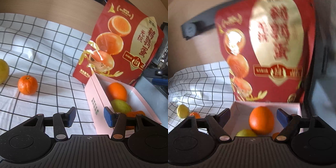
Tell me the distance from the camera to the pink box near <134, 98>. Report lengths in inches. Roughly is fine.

14in

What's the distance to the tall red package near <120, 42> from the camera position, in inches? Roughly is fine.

11in

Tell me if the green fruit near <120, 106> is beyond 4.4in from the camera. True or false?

true

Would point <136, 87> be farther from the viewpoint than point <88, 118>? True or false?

true

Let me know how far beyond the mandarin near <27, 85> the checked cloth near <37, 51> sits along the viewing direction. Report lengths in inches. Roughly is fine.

3in

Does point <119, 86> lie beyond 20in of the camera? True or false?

false

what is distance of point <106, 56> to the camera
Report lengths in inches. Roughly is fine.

12in

